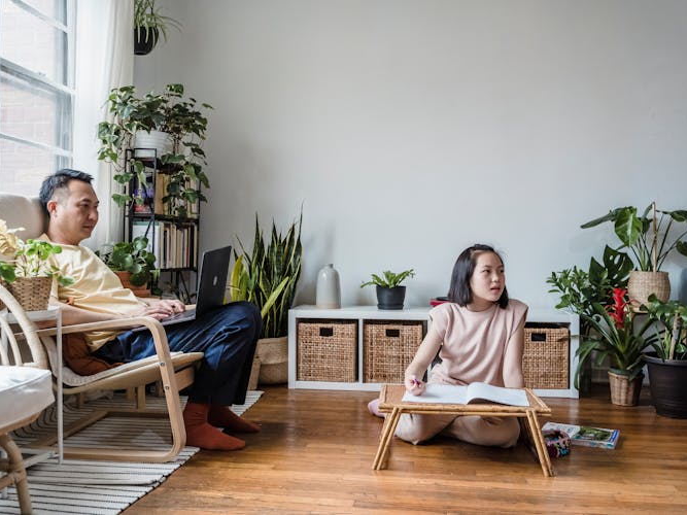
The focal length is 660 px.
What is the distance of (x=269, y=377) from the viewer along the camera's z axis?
3782 millimetres

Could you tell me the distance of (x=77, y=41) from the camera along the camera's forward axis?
11.5ft

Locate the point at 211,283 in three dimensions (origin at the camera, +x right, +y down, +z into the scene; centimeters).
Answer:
(-53, 11, 268)

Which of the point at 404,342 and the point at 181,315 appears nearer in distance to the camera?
the point at 181,315

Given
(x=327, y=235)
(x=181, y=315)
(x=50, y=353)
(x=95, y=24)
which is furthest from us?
(x=327, y=235)

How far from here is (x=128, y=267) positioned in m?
3.21

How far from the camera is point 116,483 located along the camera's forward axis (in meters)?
2.13

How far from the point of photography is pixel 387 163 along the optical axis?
13.5ft

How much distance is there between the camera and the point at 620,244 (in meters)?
3.97

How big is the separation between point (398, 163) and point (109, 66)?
5.70 ft

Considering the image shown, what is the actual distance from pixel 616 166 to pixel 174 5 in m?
2.91

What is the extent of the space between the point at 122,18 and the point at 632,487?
3310 mm

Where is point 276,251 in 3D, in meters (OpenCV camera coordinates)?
(-0.39, -0.03, 3.90)

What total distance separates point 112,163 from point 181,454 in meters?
1.81

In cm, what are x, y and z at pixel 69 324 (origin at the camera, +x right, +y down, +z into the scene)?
(-97, 24, 235)

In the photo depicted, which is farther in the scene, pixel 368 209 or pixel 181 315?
pixel 368 209

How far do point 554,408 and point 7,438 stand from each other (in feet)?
8.14

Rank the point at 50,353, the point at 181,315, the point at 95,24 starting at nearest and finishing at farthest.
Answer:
the point at 50,353 → the point at 181,315 → the point at 95,24

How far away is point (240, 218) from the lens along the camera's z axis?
13.9 ft

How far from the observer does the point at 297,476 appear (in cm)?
224

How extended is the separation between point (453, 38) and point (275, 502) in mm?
3045

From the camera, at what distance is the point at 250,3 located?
165 inches
